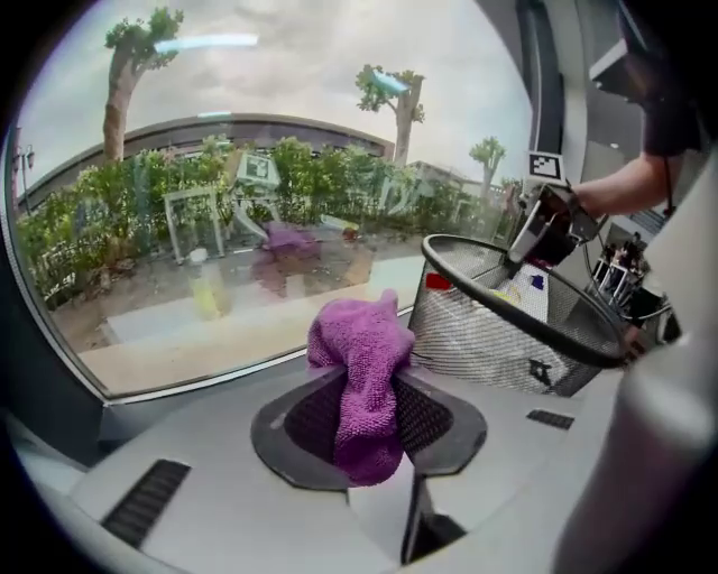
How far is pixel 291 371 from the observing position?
9.43 inches

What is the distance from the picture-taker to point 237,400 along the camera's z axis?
0.181 meters
